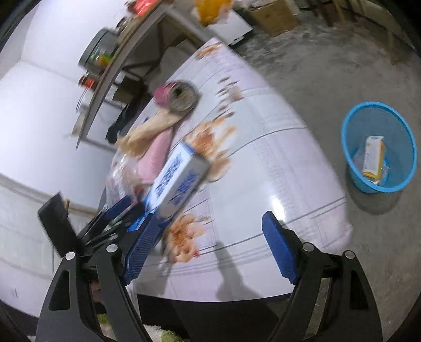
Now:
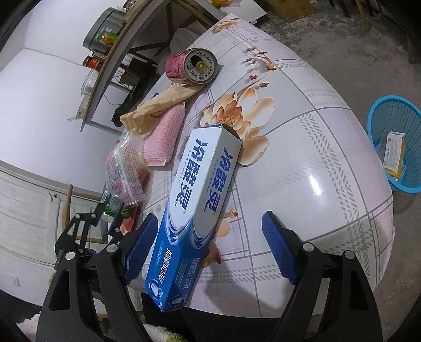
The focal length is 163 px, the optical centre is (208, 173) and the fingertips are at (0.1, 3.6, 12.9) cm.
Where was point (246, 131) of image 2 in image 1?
[215, 154]
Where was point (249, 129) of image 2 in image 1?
[217, 152]
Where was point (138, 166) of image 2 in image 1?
[134, 184]
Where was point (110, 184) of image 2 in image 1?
[111, 200]
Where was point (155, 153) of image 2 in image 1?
[147, 173]
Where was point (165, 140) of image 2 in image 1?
[155, 162]
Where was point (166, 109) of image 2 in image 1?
[155, 134]
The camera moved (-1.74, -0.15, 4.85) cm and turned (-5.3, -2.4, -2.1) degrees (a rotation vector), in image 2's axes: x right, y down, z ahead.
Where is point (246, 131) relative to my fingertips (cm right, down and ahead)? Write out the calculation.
In image 1: (215, 154)
Lens distortion: small
With the camera's turn undone = (215, 154) rotated by (5.3, 2.4, 2.1) degrees = (223, 139)
Parallax in x = 223 - 246 = -23 px
Pixels from centre = 223 - 208 = 15 px
Depth = (focal length * move right - pixels from centre * move ahead) / parallax = (163 * (-1.74) - 15 * 4.85) / (-23) = (-283.62 - 72.75) / (-23) = -356.37 / (-23) = 15.5 cm
Right of the camera ~ 3.8 cm
Down from the camera ~ -4.2 cm
Offset = (right, down, depth) - fingertips = (3.8, -4.2, 15.5) - (0.1, 3.6, 12.9) = (3.7, -7.8, 2.6) cm
Between the fingers? no
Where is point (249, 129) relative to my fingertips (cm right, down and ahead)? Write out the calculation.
In image 1: (217, 152)
Lens distortion: small
With the camera's turn undone = (217, 152) rotated by (5.3, 2.4, 2.1) degrees = (225, 137)
Parallax in x = 225 - 249 = -24 px
Pixels from centre = 225 - 208 = 17 px
Depth = (focal length * move right - pixels from centre * move ahead) / parallax = (163 * (-1.74) - 17 * 4.85) / (-24) = (-283.62 - 82.45) / (-24) = -366.07 / (-24) = 15.3 cm
Right of the camera ~ 4.0 cm
Down from the camera ~ -4.3 cm
Offset = (right, down, depth) - fingertips = (4.0, -4.3, 15.3) - (0.1, 3.6, 12.9) = (3.9, -7.9, 2.4) cm
Between the fingers? no
